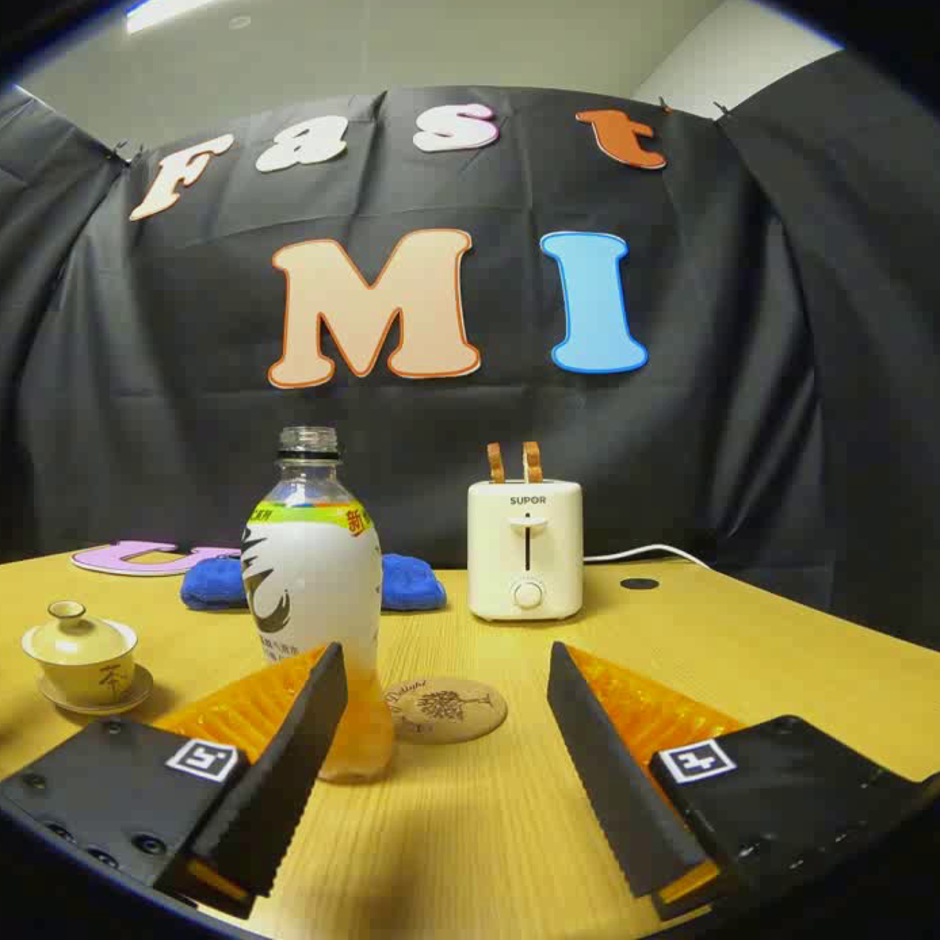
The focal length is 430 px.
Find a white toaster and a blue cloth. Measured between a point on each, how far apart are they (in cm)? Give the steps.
White toaster: pixel (526, 515), depth ≈ 45.7 cm
Blue cloth: pixel (213, 589), depth ≈ 45.5 cm
Gap across the image ≈ 39.0 cm
Depth gap = 45.7 − 45.5 = 0.2 cm
Straight-line distance = √(gap across the image² + depth gap²) = √(39.0² + 0.2²) = 39.0 cm
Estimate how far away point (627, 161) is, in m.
0.701
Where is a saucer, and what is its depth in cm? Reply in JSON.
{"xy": [140, 673], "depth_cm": 22.0}
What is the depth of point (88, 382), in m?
0.777
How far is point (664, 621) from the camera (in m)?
0.432
